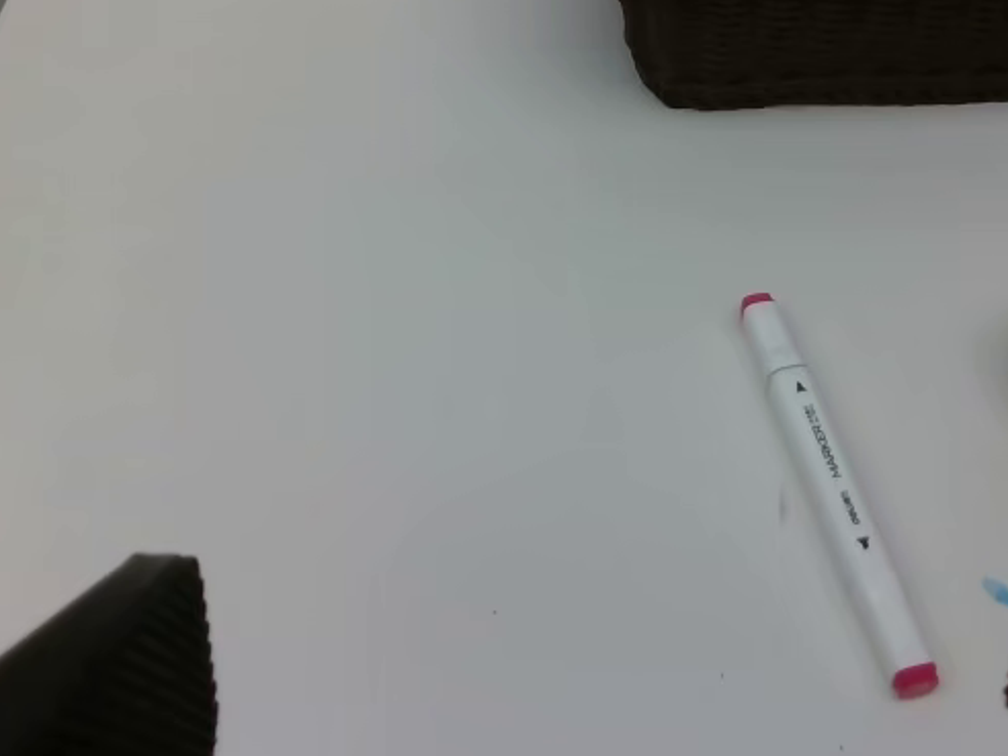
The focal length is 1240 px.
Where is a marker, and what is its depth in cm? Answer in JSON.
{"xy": [857, 548], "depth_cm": 39.2}
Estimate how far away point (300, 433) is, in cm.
43.8
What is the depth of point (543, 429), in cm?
43.8
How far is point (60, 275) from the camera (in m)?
0.489
